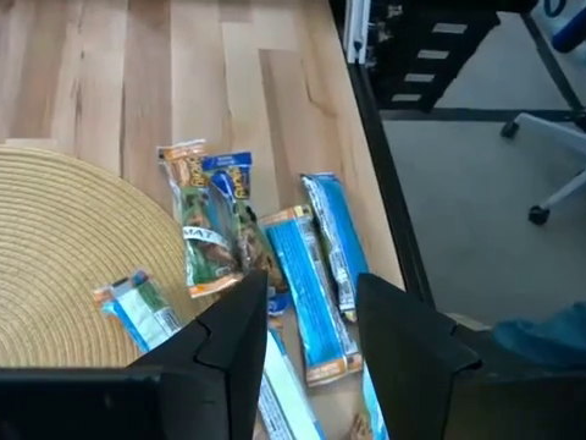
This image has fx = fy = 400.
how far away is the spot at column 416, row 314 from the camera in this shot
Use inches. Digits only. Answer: 3.1
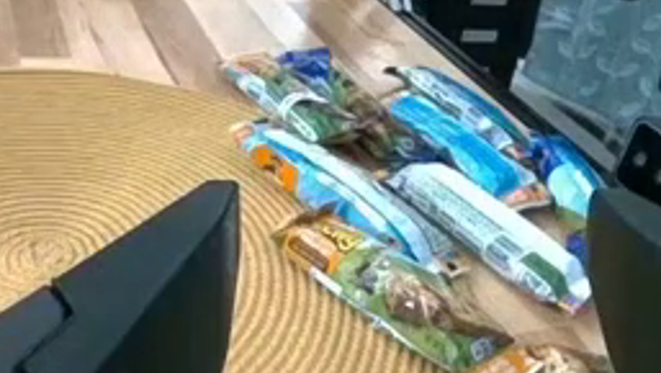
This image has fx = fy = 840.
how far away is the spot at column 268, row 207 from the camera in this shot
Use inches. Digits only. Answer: 16.3
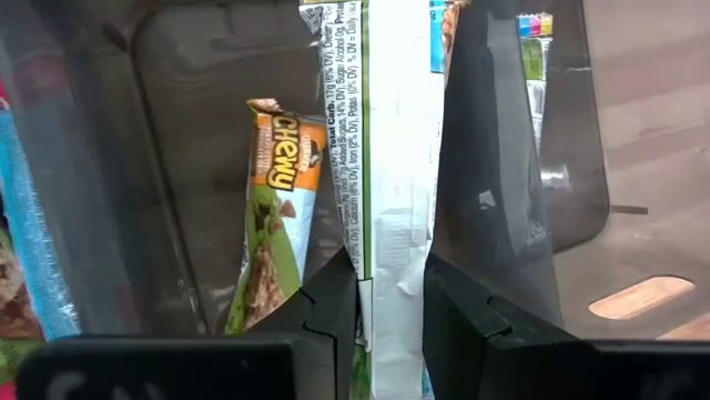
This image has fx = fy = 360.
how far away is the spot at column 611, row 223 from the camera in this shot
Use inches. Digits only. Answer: 9.6
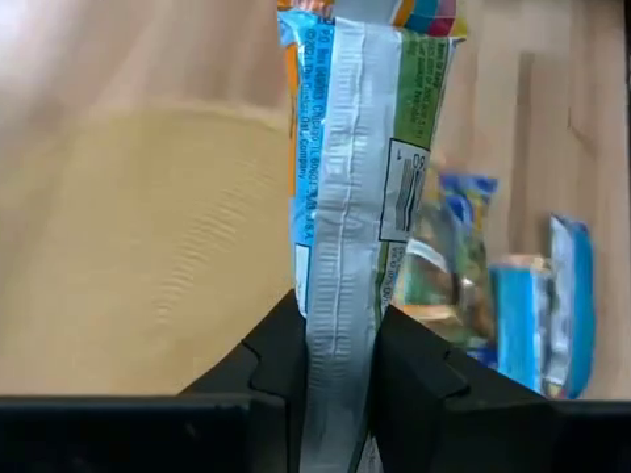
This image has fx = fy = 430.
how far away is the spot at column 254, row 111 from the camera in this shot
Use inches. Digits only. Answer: 13.5
